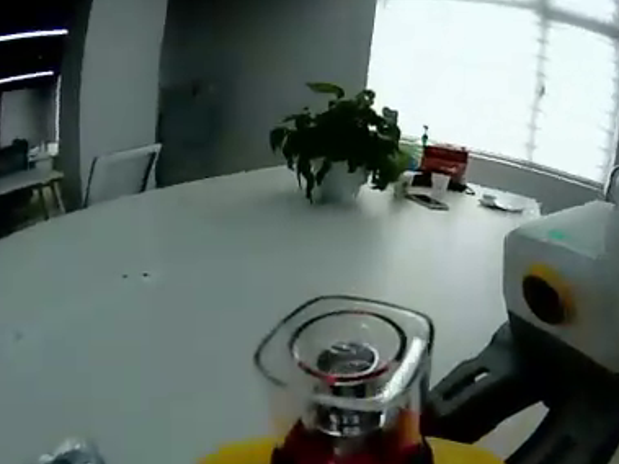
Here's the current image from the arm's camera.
> Which is further into the scene, point x=219, y=358 or point x=400, y=278? Return JSON.
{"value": "point x=400, y=278"}
> Does point x=131, y=446 lie beyond 9 cm of the camera? Return JSON.
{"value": true}
> Assess if point x=368, y=10 is at a larger distance from the camera than point x=188, y=113. Return JSON.
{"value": false}
> Which is at less depth: point x=556, y=208 or point x=541, y=268? Return JSON.
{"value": "point x=541, y=268"}
> Between point x=556, y=208 and point x=219, y=358, what's the distance (centimeters)? Return JSON.
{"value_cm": 227.7}
> For the log: distance between point x=400, y=278 and point x=541, y=268 (centimeters)? Return JSON.
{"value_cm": 42.7}
